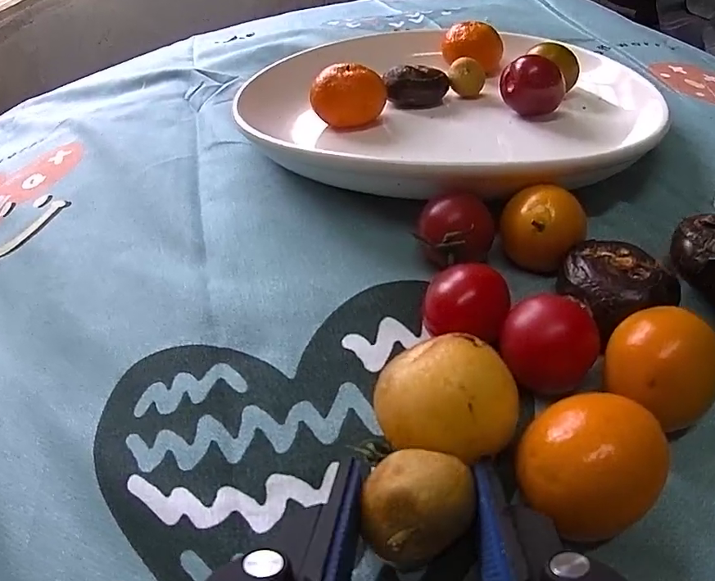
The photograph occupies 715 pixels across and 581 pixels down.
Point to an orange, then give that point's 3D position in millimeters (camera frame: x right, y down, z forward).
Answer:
(593,465), at (52, 39, 99)

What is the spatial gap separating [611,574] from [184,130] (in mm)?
342

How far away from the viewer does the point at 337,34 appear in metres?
0.422

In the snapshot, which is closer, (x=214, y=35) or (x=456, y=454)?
(x=456, y=454)

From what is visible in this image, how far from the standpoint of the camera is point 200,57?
49.7cm

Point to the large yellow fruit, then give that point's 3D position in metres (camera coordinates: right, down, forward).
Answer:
(446, 395), at (0.021, 0.025, 0.116)

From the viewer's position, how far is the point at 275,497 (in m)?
0.131

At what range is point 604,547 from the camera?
0.350 ft

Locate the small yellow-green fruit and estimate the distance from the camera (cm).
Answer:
[418,506], 9.9 cm

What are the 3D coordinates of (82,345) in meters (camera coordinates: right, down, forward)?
(-0.113, 0.019, 0.183)

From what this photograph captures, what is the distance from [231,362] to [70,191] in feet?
0.644

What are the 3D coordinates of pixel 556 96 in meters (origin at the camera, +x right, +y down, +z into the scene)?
(0.114, -0.118, 0.268)

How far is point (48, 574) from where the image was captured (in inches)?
4.40

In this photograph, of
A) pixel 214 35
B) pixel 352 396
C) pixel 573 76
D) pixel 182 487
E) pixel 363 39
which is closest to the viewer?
pixel 182 487

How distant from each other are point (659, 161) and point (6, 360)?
13.55 inches

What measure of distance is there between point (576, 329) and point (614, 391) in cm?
2.2

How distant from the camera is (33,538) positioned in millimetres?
120

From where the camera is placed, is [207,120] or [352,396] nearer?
[352,396]

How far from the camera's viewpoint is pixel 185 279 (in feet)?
0.680

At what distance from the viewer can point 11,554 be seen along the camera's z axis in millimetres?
116
